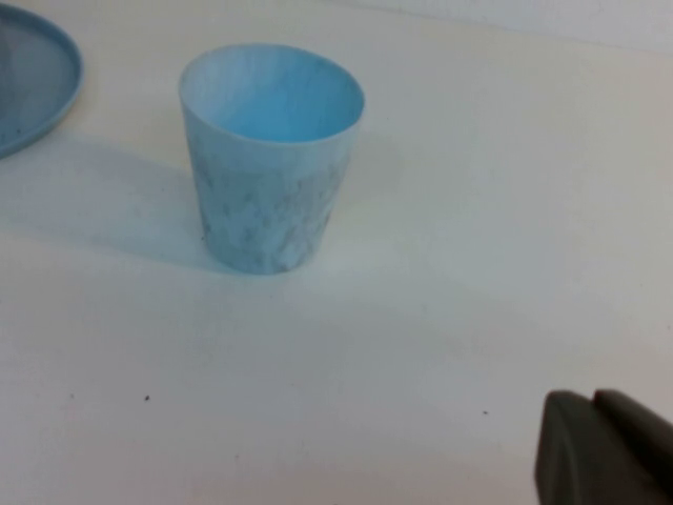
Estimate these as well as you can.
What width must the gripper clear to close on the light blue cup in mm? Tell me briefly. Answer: 66 millimeters wide.
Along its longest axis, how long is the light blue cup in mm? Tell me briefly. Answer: I make the light blue cup about 99 millimeters.
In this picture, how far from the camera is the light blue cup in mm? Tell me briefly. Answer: Looks like 236 millimeters.
